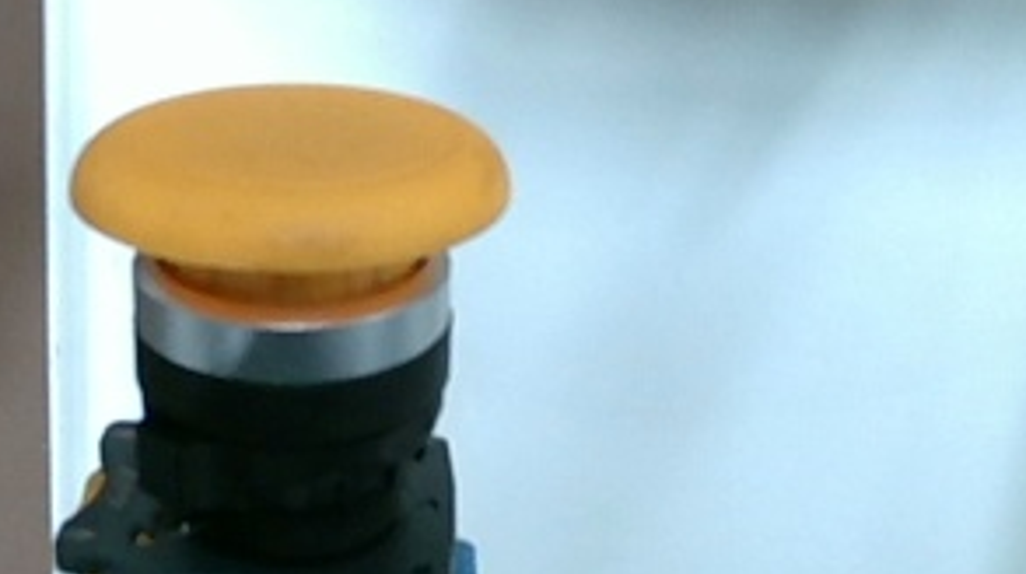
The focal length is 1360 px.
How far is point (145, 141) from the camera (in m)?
0.125
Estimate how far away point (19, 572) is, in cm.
50.1
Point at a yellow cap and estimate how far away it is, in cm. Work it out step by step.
Pixel: (327, 187)
Edge pixels: (71, 187), (505, 187)
Size in pixels = 505 - 71 = 434 px
True size ≈ 3.9 cm
Distance from the camera = focal length · true size / size in pixels = 1360 · 3.9 / 434 = 12.2 cm
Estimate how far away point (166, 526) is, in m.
0.128
